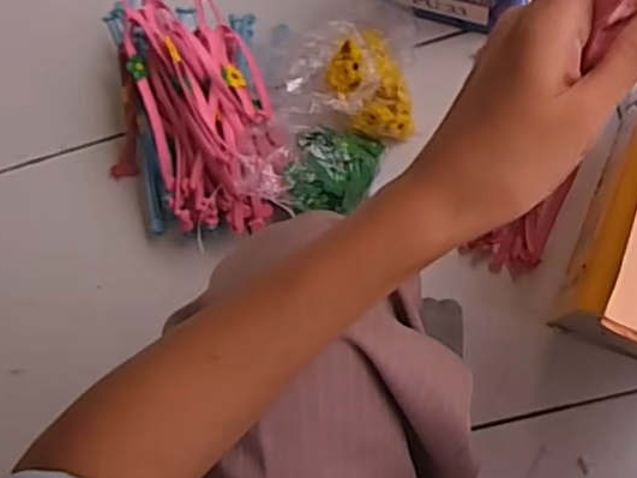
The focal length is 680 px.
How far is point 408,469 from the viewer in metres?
0.373

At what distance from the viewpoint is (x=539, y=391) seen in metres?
0.635

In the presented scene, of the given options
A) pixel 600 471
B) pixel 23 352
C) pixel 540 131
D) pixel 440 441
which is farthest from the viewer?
pixel 23 352

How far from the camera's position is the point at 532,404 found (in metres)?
0.636

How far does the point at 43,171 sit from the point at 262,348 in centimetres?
60.7

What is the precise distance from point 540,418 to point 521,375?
45 mm

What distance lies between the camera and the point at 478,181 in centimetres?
23.9

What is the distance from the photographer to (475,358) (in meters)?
0.663

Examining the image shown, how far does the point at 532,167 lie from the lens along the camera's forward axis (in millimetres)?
235

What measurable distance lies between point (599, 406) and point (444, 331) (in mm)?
163

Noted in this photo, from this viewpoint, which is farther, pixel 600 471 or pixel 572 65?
pixel 600 471

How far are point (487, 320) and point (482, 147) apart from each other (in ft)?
1.491

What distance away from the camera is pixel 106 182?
2.518ft

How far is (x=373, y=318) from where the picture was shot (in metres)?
0.325

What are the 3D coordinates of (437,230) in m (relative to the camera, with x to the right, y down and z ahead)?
(0.044, -0.003, 0.247)

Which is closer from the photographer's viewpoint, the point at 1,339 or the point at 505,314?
the point at 505,314

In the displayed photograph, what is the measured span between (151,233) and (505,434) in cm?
41.7

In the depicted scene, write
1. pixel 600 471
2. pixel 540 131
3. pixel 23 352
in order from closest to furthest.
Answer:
pixel 540 131
pixel 600 471
pixel 23 352

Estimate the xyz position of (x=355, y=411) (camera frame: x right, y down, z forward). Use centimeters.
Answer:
(1.9, 8.5, 32.8)

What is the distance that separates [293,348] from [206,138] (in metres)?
0.429

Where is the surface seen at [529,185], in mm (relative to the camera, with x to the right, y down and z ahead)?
(75, -19, 237)

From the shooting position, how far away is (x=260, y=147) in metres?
0.675

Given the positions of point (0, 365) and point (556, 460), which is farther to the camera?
point (0, 365)
